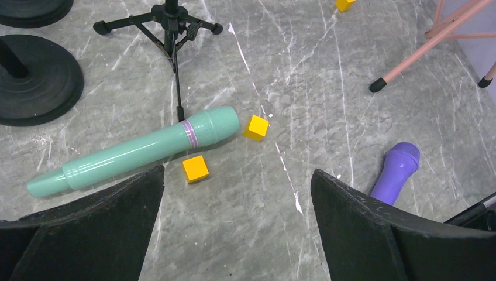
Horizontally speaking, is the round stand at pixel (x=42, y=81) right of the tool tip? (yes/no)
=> No
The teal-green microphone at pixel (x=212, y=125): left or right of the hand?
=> Left
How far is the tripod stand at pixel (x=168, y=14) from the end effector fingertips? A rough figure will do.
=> 9in
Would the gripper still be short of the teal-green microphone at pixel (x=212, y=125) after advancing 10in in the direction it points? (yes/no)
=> No
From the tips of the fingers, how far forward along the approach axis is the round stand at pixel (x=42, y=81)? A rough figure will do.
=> 6in
